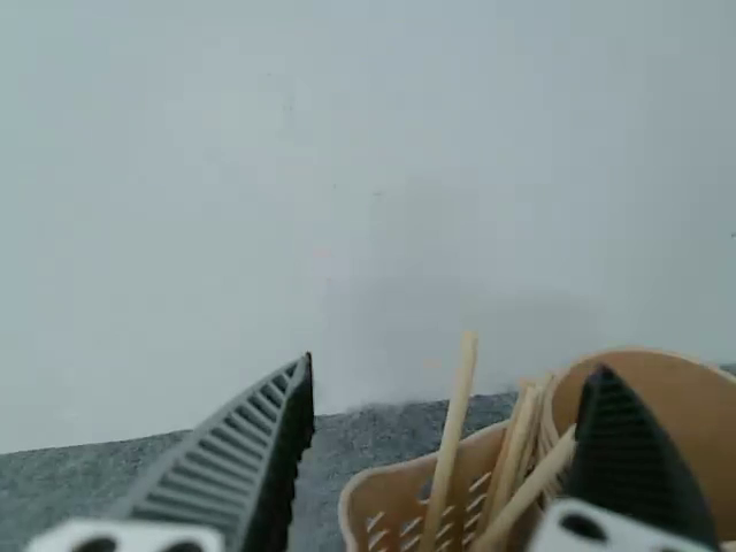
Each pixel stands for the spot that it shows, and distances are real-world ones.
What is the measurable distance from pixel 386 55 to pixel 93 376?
0.304m

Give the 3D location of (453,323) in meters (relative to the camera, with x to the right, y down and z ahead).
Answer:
(0.064, 0.032, 0.380)

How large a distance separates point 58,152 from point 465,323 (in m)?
0.276

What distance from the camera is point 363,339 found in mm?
380

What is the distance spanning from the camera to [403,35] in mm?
244

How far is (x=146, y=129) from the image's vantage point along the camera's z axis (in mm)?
267

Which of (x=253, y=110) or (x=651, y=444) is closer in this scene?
(x=651, y=444)

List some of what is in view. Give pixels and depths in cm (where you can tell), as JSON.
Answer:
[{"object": "pale wall", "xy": [368, 173], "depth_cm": 29.4}, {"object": "upright chopsticks", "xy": [454, 437]}]

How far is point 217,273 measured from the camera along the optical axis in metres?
0.335

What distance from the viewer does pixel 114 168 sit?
0.923ft

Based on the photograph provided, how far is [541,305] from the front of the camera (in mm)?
376

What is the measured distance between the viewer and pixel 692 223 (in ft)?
1.102

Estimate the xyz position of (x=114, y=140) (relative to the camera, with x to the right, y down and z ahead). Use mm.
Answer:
(-131, -72, 271)

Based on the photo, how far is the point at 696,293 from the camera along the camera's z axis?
37.9cm

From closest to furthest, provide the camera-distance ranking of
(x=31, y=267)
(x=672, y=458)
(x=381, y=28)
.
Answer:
(x=672, y=458) → (x=381, y=28) → (x=31, y=267)

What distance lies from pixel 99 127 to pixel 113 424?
22.8 cm

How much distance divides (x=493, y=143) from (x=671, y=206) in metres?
0.129

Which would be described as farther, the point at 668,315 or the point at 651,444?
the point at 668,315
